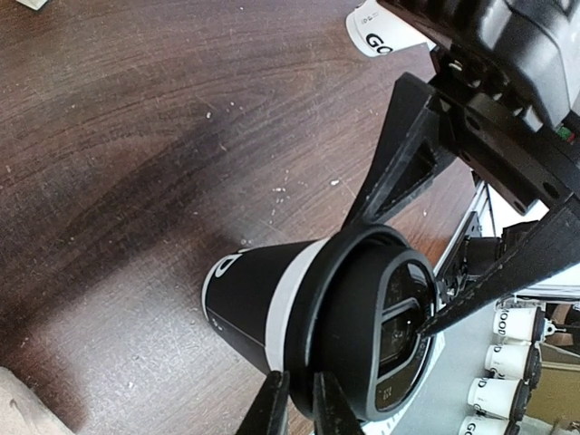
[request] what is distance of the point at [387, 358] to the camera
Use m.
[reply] From the viewpoint of this photo, the point at [387, 358] is 0.109 m away.
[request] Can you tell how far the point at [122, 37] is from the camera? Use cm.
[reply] The depth of the point at [122, 37] is 15.0 cm.
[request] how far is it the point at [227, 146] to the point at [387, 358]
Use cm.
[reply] The Euclidean distance from the point at [227, 146] to the point at [387, 358] measures 16.4 cm.
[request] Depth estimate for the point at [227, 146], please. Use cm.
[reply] The distance from the camera to the point at [227, 146] is 20.1 cm.
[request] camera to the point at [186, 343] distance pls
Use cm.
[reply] The distance between the lens and the point at [186, 343] is 17.6 cm.
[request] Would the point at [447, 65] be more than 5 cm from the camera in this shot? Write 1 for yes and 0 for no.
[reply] 1
